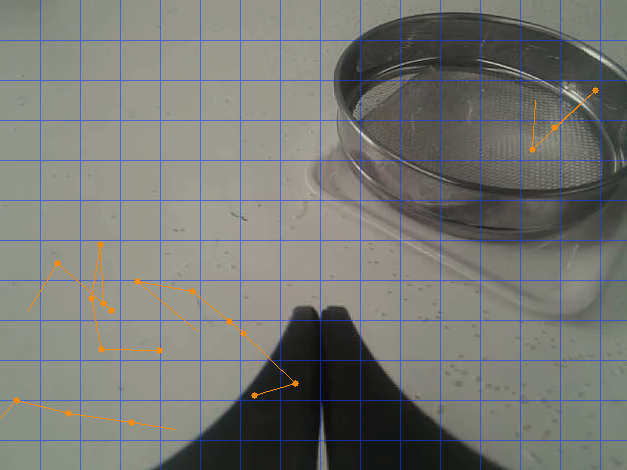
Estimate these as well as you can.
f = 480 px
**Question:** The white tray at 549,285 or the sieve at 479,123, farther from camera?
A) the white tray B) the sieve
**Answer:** B) the sieve

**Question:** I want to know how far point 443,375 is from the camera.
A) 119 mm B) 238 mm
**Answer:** B) 238 mm

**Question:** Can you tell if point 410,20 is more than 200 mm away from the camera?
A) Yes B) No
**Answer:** A) Yes

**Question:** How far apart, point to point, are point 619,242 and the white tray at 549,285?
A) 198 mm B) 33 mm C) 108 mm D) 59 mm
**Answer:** D) 59 mm

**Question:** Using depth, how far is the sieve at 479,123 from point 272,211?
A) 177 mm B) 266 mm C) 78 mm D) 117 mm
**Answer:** A) 177 mm

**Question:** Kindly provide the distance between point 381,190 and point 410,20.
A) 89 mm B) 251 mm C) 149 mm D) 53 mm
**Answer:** C) 149 mm

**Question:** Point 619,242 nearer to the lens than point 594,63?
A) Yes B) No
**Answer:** A) Yes

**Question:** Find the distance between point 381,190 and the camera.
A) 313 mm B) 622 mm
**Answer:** A) 313 mm

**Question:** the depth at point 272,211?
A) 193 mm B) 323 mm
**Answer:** B) 323 mm

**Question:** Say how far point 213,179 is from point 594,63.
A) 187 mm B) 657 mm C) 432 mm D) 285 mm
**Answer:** D) 285 mm

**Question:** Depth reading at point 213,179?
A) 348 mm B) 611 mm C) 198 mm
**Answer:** A) 348 mm

